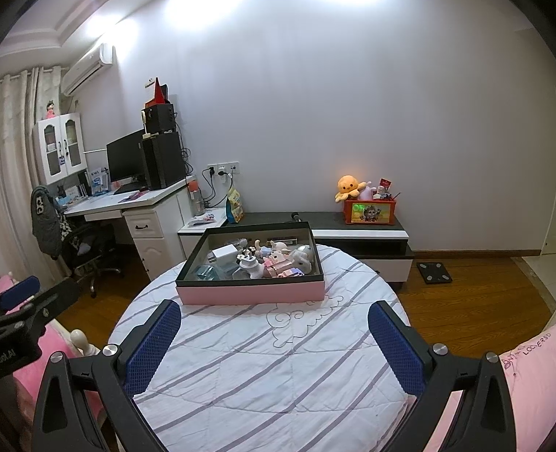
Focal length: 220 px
quick q: the point at (239,416) under 0.1 m from the cam? Reply YES or NO.

NO

Ranking the point at (231,279) and the point at (415,123) by distance from the camera, which comes out farther?

The point at (415,123)

How far is the point at (192,339) from me, looking through this camera, in m?

0.324 m

What distance separates the point at (386,234) from the camera, in m?

1.194 m

Estimate the camera's range to the point at (250,48). Give it in m.

1.174 m

